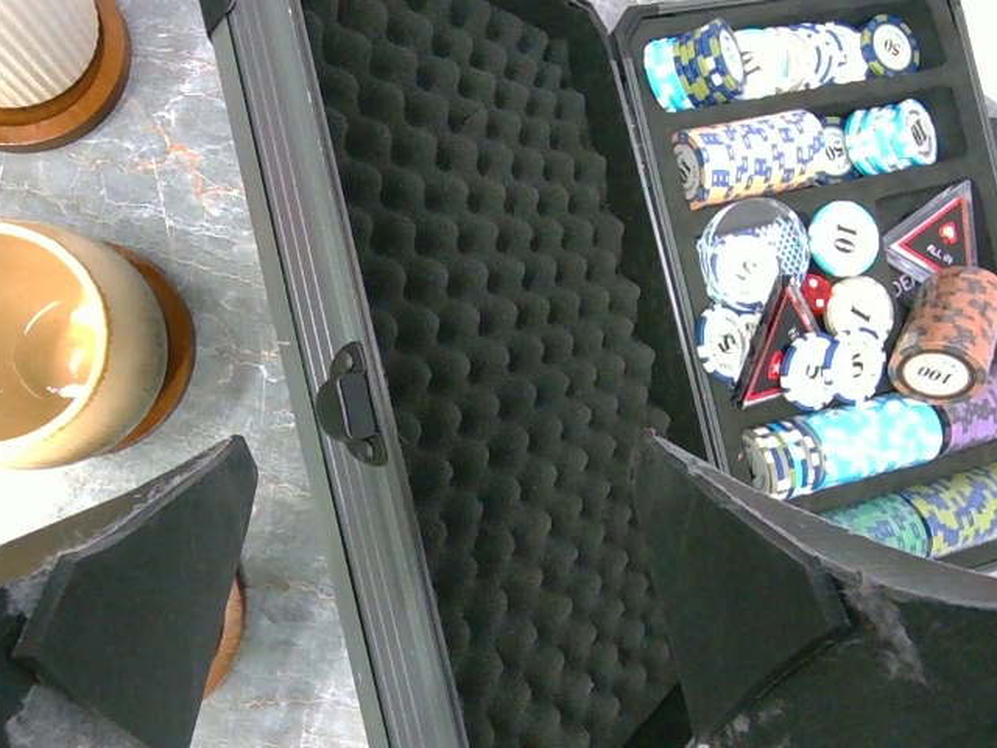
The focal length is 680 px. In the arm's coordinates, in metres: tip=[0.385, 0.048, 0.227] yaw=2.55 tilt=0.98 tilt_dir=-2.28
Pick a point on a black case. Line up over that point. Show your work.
Black case: at (412, 709)
Going straight down, the gripper lands at: (409, 447)
Error right in the image ≈ -0.001 m
Error up in the image ≈ -0.073 m
Image right, in the arm's axes = (cos(yaw), sin(yaw)) = (cos(2.55), sin(2.55)) = (-0.830, 0.558)
Image up, in the arm's axes = (-sin(yaw), cos(yaw)) = (-0.558, -0.830)
Move = error right × image right + error up × image up = -0.001 × (-0.830, 0.558) + (-0.073) × (-0.558, -0.830) = (0.042, 0.060) m
New position = tip + move = (0.385, 0.048) + (0.042, 0.060) = (0.427, 0.108) m
Distance to move = √(0.042² + 0.060²) = 0.073 m
Already lined up (within 0.02 m)? 0.073 ≥ 0.02, so no
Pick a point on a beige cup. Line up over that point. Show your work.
Beige cup: at (8, 354)
Going straight down, the gripper lands at: (409, 447)
Error right in the image ≈ -0.169 m
Error up in the image ≈ 0.040 m
Image right, in the arm's axes = (cos(yaw), sin(yaw)) = (cos(2.55), sin(2.55)) = (-0.830, 0.558)
Image up, in the arm's axes = (-sin(yaw), cos(yaw)) = (-0.558, -0.830)
Move = error right × image right + error up × image up = -0.169 × (-0.830, 0.558) + 0.040 × (-0.558, -0.830) = (0.118, -0.128) m
New position = tip + move = (0.385, 0.048) + (0.118, -0.128) = (0.503, -0.080) m
Distance to move = √(0.118² + (-0.128)²) = 0.174 m
Already lined up (within 0.02 m)? 0.174 ≥ 0.02, so no
